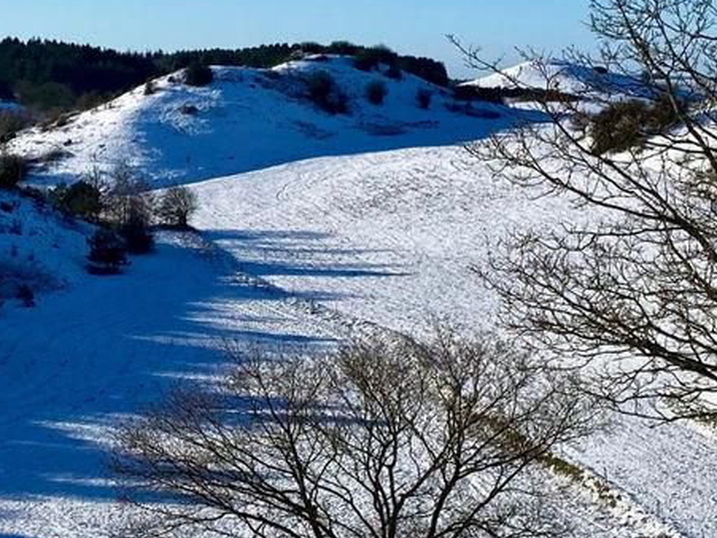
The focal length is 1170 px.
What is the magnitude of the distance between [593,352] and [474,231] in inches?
1877

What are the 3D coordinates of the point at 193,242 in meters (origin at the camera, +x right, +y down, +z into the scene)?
(-8.04, -1.27, 56.03)

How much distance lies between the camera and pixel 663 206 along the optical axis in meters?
8.01

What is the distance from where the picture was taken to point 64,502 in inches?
938

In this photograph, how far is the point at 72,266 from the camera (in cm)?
4706

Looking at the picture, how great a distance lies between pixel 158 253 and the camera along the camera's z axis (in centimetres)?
5344

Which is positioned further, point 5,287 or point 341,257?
point 341,257

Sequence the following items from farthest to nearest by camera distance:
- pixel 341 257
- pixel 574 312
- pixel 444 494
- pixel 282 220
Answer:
pixel 282 220 → pixel 341 257 → pixel 444 494 → pixel 574 312

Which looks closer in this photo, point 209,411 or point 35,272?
point 209,411

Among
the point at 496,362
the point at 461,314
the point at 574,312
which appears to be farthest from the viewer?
the point at 461,314

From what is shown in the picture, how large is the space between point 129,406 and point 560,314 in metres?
23.8

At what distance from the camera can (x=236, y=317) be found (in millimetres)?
40956

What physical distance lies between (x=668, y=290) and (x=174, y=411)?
13.0 metres

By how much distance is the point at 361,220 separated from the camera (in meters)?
61.5

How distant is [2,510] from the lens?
2345 cm

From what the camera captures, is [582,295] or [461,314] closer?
[582,295]

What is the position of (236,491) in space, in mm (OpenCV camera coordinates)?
(-1736, 3116, 16402)

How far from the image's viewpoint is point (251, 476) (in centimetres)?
1617

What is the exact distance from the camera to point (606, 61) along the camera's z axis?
8035 mm

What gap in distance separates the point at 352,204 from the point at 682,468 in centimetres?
4081

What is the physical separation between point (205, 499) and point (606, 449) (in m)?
13.5

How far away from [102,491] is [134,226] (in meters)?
31.1

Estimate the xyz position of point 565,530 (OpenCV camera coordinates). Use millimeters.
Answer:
(3210, 4119, 19034)
